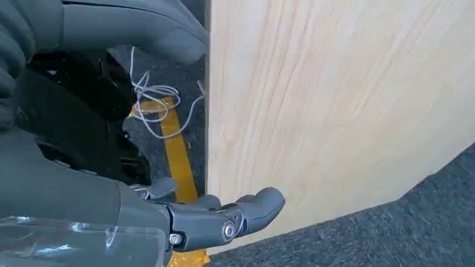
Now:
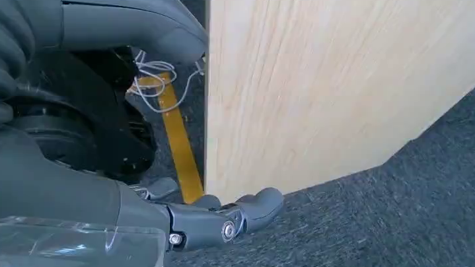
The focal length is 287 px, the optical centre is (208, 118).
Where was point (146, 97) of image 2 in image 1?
[148, 122]
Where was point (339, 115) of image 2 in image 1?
[353, 150]
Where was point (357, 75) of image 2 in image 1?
[374, 108]
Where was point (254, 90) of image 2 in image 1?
[261, 126]
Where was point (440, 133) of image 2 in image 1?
[459, 166]
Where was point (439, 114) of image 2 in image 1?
[462, 148]
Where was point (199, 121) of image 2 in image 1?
[203, 149]
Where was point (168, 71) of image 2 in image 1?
[172, 96]
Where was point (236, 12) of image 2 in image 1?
[240, 42]
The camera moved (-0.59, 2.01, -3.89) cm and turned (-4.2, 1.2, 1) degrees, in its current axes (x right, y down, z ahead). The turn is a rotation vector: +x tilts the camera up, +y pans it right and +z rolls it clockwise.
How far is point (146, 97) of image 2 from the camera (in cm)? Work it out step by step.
In image 1: (148, 122)
Lens distortion: small
Without the rotation = (148, 122) rotated by (4.2, -1.2, -1) degrees = (141, 102)
Parallax in x = 141 - 146 = -5 px, too small to triangulate
Depth ≈ 102.5 cm
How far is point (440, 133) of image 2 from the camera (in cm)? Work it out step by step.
In image 1: (459, 166)
Lens distortion: small
Without the rotation = (459, 166) rotated by (4.2, -1.2, -1) degrees = (447, 140)
Parallax in x = 447 - 440 = 7 px, too small to triangulate
Depth ≈ 100.3 cm
